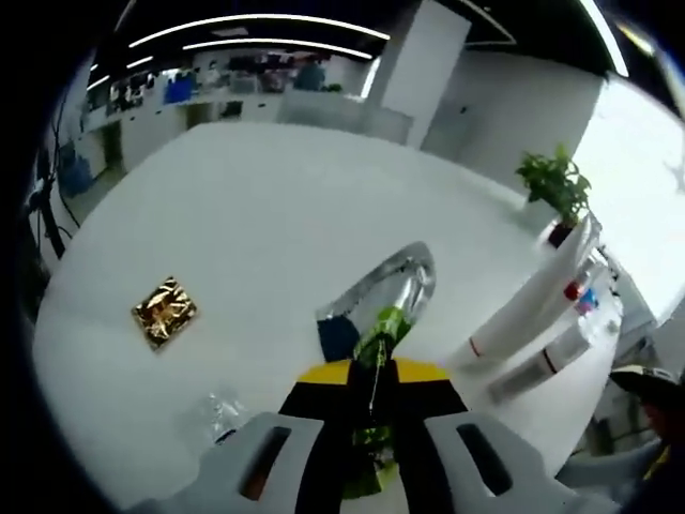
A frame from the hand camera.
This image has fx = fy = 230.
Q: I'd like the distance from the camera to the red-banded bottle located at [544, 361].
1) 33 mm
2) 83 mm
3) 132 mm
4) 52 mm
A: 3
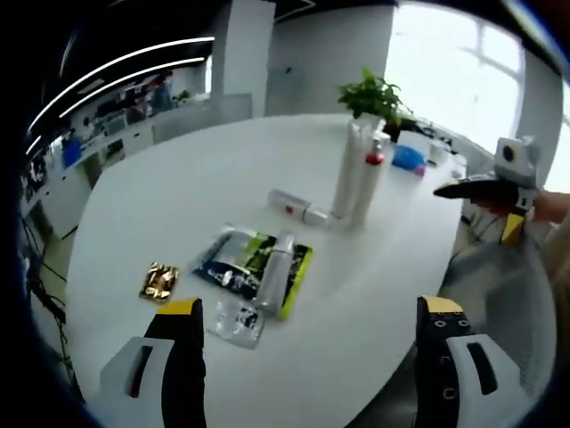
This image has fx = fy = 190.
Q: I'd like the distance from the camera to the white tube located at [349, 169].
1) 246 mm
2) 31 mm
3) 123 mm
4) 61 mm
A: 1
